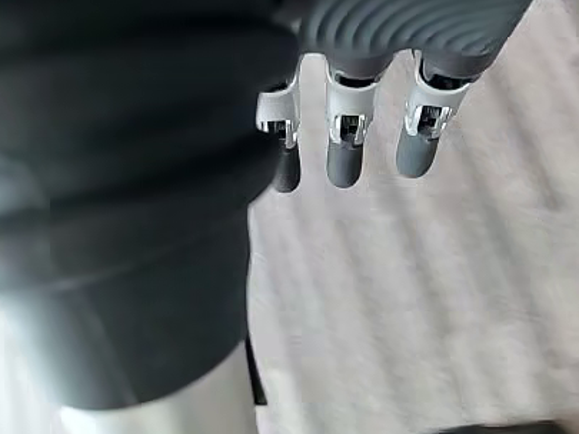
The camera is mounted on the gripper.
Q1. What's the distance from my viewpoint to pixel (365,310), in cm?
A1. 60.9 cm

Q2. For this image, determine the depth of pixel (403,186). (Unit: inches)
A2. 24.2 in

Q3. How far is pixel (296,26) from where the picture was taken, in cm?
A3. 7.0 cm

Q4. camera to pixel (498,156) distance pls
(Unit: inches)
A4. 22.4 in

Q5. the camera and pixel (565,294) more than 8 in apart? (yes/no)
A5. Yes

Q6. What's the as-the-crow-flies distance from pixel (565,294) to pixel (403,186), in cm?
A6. 24.4 cm

